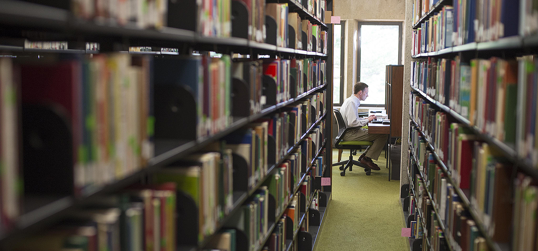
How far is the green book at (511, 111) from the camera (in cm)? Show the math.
Edges: (512, 76), (509, 145)
Actual span: about 21.2 cm
Apparent span = sqrt((512 - 509)^2 + (145 - 76)^2) = 69 px
Focal length: about 470 px
Distance = focal length * actual span / apparent span = 470 * 21.2 / 69 = 144.4 cm
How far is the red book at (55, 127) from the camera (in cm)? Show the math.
Edges: (50, 64), (54, 193)
Actual span: about 22.6 cm
Apparent span = sqrt((54 - 50)^2 + (193 - 64)^2) = 129 px
Distance = focal length * actual span / apparent span = 470 * 22.6 / 129 = 82.3 cm
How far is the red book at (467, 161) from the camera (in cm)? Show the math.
Edges: (467, 134), (463, 188)
Actual span: about 23.8 cm
Apparent span = sqrt((467 - 463)^2 + (188 - 134)^2) = 54 px
Distance = focal length * actual span / apparent span = 470 * 23.8 / 54 = 207.1 cm
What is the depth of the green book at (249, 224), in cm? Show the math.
Edges: (249, 203), (250, 250)
Actual span: about 20.4 cm
Apparent span = sqrt((250 - 249)^2 + (250 - 203)^2) = 47 px
Distance = focal length * actual span / apparent span = 470 * 20.4 / 47 = 204.0 cm
